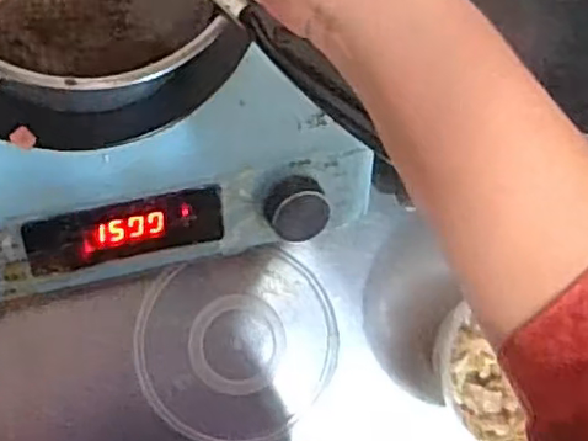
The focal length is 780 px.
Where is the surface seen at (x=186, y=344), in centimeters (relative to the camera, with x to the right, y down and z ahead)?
(-7.7, 8.8, 53.9)

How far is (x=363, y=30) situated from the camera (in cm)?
25.9

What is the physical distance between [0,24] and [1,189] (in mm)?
95

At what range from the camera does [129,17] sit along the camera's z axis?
462 millimetres

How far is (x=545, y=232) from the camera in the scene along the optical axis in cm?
26.4

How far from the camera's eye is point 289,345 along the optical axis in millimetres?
564

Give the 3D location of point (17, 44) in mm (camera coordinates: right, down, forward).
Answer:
(-159, -101, 435)

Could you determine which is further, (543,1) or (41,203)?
(543,1)

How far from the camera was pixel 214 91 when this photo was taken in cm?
48.6

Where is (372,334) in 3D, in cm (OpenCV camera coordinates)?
(5.7, 8.6, 59.2)

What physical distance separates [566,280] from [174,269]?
1.046 feet

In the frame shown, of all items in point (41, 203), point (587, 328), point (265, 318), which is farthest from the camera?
point (265, 318)

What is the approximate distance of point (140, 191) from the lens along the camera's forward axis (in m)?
0.477

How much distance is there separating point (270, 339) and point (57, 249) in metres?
0.172

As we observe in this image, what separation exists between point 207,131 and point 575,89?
25.4 cm

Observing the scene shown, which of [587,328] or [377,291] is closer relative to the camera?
[587,328]

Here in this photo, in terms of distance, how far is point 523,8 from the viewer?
0.555 metres

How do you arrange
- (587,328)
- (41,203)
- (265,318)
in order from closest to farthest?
(587,328)
(41,203)
(265,318)

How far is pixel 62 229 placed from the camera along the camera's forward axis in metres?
0.463

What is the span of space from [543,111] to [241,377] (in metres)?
0.342

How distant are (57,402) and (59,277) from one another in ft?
0.384

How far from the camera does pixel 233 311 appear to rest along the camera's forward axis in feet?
1.804
